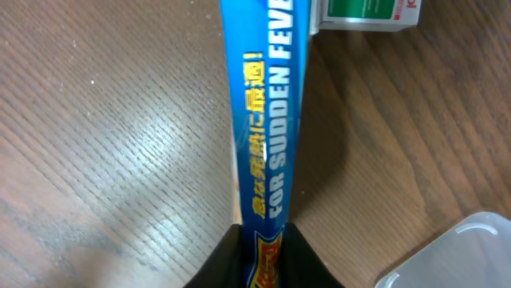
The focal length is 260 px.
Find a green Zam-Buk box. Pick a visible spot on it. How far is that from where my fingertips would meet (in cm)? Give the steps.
Where the fingertips would meet: pixel (254, 236), depth ~ 9.5 cm
Green Zam-Buk box: pixel (362, 15), depth ~ 13.5 cm
Forward = object depth - fingertip depth = 13.5 - 9.5 = 4.0 cm
Right of the fingertips ~ 5.6 cm
Down from the fingertips ~ -10.1 cm
Distance = sqrt(forward**2 + right**2 + down**2) = sqrt(4.0**2 + 5.6**2 + (-10.1)**2) = 12.2 cm
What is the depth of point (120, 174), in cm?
18.4
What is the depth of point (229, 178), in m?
0.186
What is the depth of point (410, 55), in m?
0.165
